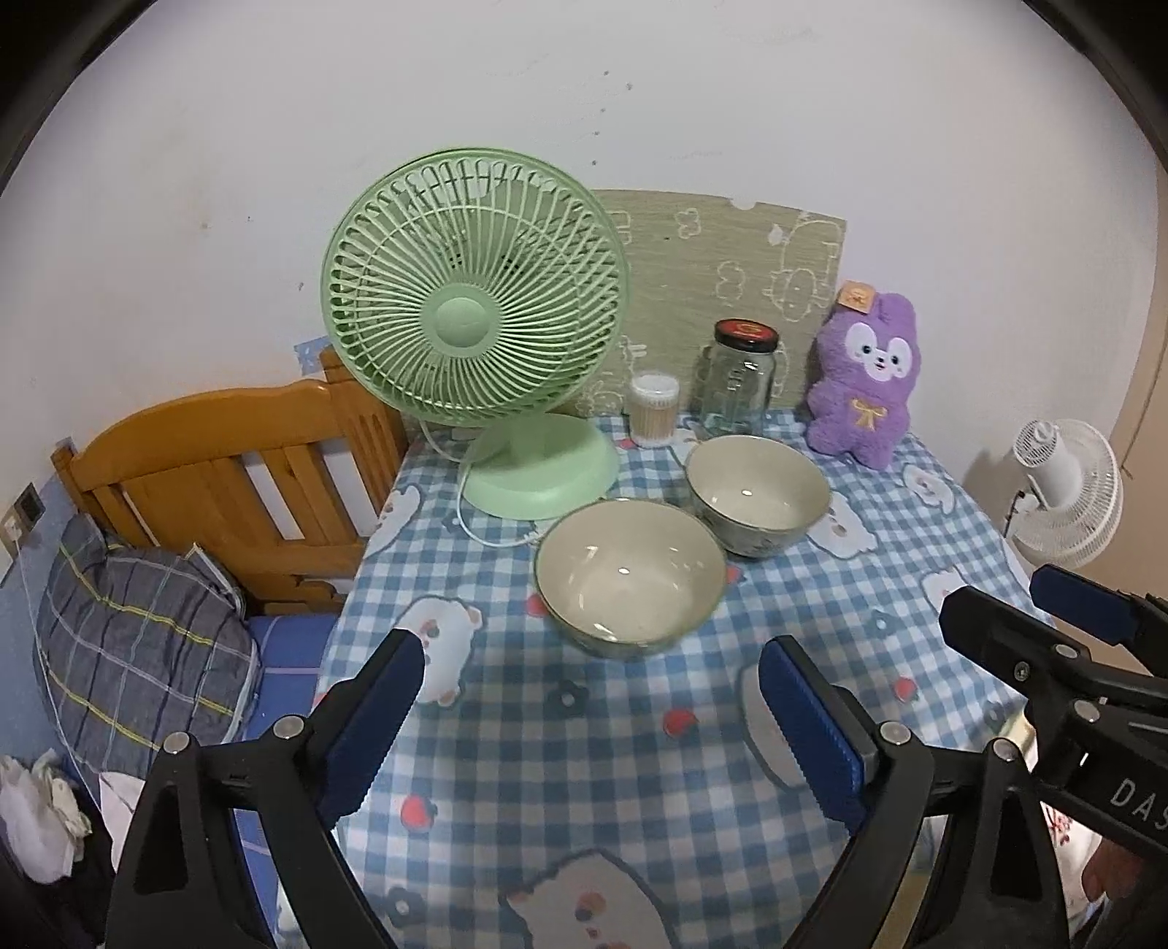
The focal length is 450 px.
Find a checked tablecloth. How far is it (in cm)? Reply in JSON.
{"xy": [585, 767], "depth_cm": 24.9}
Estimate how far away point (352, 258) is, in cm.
22.3
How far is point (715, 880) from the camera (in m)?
0.19
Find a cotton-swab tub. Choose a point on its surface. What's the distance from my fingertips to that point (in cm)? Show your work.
Where the fingertips would meet: pixel (588, 627), depth ≈ 13.1 cm
Cotton-swab tub: pixel (654, 409), depth ≈ 47.3 cm
Ahead = object depth - fingertip depth = 47.3 - 13.1 = 34.2 cm
Right of the fingertips ≈ 7.0 cm
Down from the fingertips ≈ -14.3 cm
Distance = √(ahead² + right² + down²) = √(34.2² + 7.0² + (-14.3)²) = 37.7 cm
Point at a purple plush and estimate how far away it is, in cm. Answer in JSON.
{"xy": [866, 380], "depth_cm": 42.7}
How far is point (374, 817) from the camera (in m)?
0.21
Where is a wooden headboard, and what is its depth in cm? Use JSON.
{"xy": [220, 468], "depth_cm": 52.7}
